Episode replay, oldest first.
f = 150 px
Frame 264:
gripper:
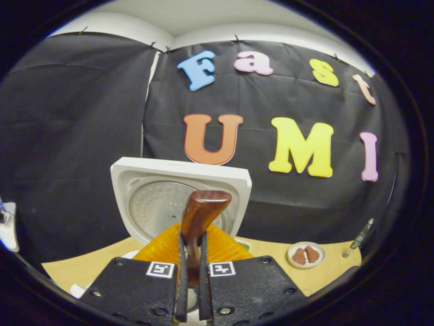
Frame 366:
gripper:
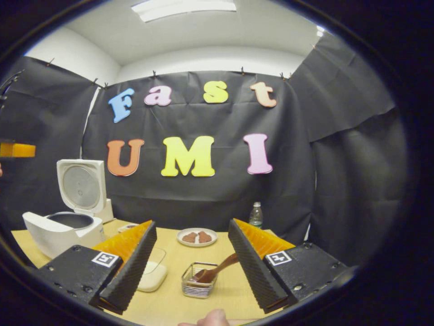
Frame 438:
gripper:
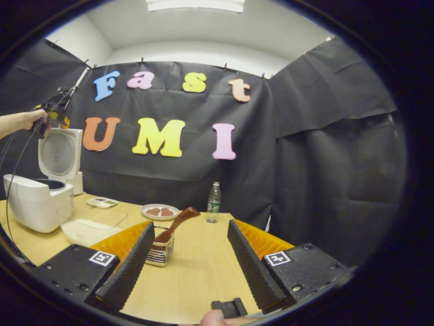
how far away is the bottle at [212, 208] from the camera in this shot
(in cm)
Roughly 67.9 cm from the viewpoint.
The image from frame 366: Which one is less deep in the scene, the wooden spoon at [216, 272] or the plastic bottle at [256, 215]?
Looks like the wooden spoon.
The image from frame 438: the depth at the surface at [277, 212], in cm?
Approximately 99.7 cm.
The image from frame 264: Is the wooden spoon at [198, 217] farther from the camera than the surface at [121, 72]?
no
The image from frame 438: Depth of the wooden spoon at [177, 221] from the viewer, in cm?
Maybe 31.7 cm.
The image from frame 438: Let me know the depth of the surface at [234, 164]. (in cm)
Looks like 102.8 cm.
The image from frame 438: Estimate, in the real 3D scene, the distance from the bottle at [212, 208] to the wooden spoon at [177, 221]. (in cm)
Close to 38.1 cm.
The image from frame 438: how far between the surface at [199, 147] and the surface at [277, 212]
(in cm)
I'd say 81.6 cm.
